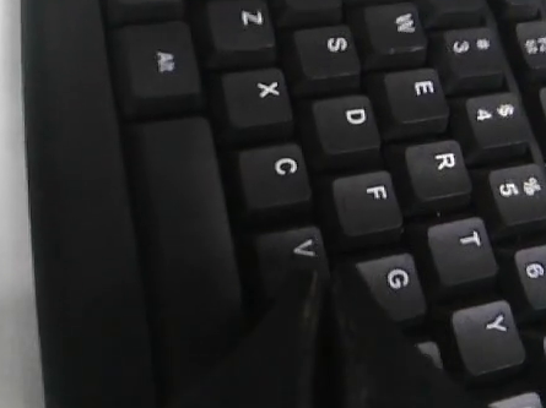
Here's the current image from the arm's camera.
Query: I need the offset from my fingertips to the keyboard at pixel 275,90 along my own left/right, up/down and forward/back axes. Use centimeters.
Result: Left 1.1 cm, up 4.3 cm and forward 3.6 cm
